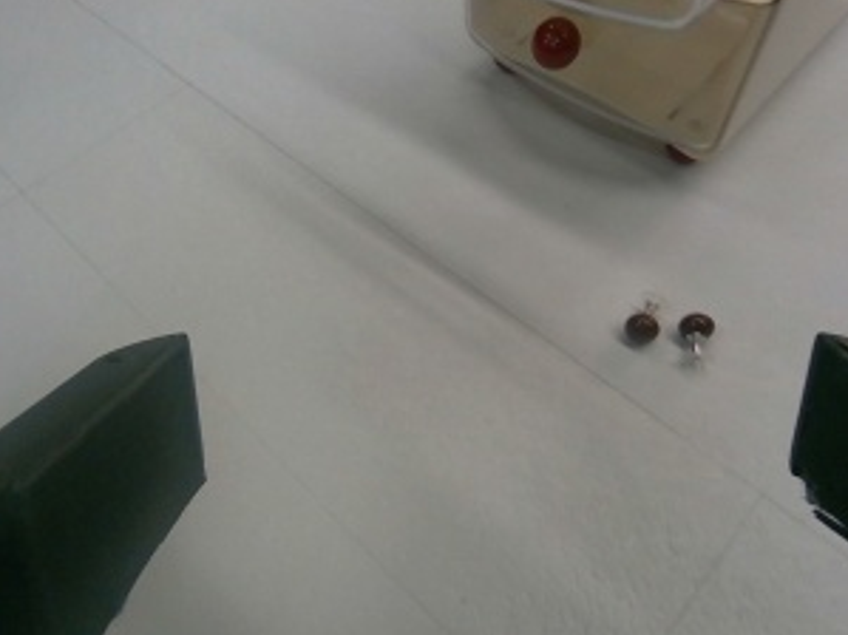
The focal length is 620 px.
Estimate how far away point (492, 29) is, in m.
0.265
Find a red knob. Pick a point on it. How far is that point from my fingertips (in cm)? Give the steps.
Where the fingertips would meet: at (487, 355), depth ~ 11.2 cm
Red knob: at (557, 38), depth ~ 21.3 cm
Forward = object depth - fingertip depth = 21.3 - 11.2 = 10.1 cm
Right of the fingertips ~ 3.2 cm
Down from the fingertips ~ -10.4 cm
Distance = sqrt(forward**2 + right**2 + down**2) = sqrt(10.1**2 + 3.2**2 + (-10.4)**2) = 14.8 cm
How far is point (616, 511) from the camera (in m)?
0.187
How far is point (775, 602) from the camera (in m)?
0.172
